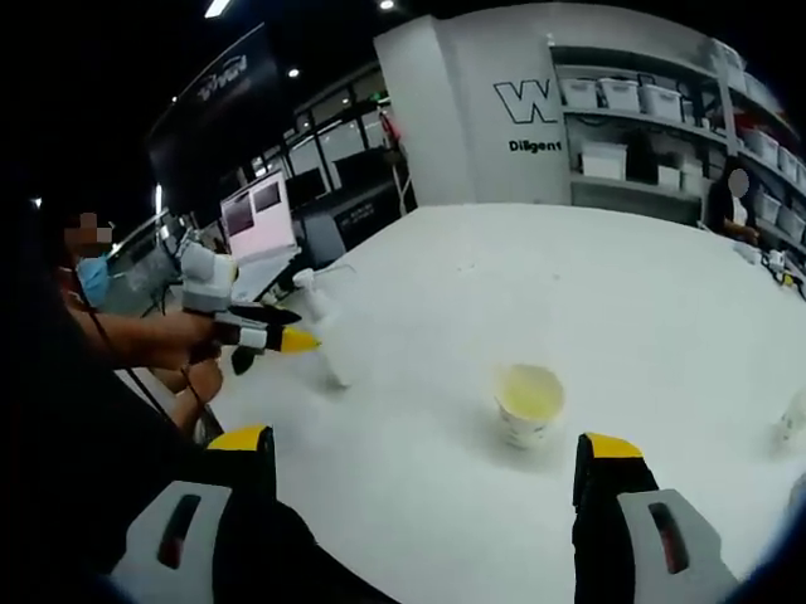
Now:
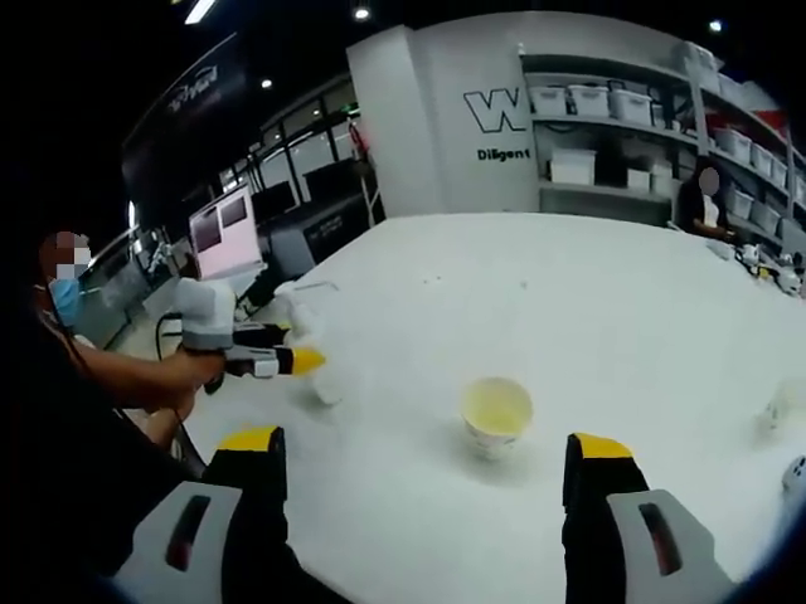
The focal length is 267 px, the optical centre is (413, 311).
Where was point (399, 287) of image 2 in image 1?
[433, 273]
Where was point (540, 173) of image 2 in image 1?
[572, 165]
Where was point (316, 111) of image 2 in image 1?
[345, 99]
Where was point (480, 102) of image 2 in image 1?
[511, 93]
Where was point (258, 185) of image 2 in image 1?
[289, 172]
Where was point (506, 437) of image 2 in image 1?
[537, 423]
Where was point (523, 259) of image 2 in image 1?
[555, 251]
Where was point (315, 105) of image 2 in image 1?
[344, 93]
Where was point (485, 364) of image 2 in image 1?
[517, 351]
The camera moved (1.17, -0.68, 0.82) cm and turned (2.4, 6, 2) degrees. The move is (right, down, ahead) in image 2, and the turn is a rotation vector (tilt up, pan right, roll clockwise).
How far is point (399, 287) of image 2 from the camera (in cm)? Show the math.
Match in image 1: (433, 273)
Lens distortion: small
Corrected for the turn = (433, 273) rotated by (-2.4, -6, -2) degrees = (404, 284)
Shift in x = 404 − 399 = 5 px, too small to triangulate
Estimated depth ≈ 65.6 cm
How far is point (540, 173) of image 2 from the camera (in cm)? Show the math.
Match in image 1: (572, 165)
Lens distortion: too large to triangulate
Estimated depth ≈ 213.3 cm
